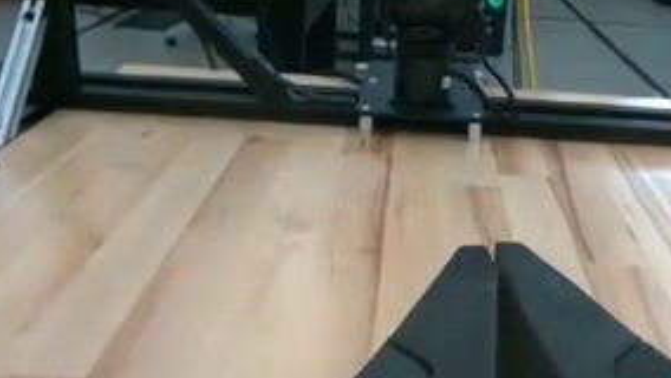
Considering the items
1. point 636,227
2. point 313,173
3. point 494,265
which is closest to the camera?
point 494,265

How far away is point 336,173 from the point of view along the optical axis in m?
0.654

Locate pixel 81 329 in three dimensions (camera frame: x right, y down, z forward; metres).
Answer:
(-0.137, 0.076, 0.439)

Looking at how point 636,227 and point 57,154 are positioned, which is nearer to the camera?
point 636,227

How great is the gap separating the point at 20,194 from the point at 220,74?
0.980 ft

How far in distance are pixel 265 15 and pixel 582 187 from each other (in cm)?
74.8

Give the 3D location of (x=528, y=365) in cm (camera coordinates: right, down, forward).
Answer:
(2.0, 1.8, 7.9)

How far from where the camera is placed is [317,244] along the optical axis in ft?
1.755

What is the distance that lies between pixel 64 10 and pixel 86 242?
0.321 m

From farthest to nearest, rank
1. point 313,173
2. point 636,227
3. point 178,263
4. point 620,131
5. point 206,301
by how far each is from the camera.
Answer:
point 620,131 > point 313,173 > point 636,227 > point 178,263 > point 206,301

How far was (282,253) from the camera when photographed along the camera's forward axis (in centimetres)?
52.0

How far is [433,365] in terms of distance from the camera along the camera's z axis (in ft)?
0.226

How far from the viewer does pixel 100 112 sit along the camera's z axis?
0.784 meters

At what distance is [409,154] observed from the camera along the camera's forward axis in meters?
0.701

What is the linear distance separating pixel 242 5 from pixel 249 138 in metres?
0.575

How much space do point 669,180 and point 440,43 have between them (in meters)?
0.251

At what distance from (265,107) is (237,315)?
35.7 cm

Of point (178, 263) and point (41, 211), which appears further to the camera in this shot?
point (41, 211)

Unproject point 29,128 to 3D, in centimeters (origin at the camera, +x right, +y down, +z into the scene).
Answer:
(-27.9, -5.7, 73.5)

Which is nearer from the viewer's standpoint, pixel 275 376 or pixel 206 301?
pixel 275 376

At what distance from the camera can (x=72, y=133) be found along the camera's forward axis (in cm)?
72.4

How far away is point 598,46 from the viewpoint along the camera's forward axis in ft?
16.395

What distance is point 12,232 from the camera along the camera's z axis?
54.4cm
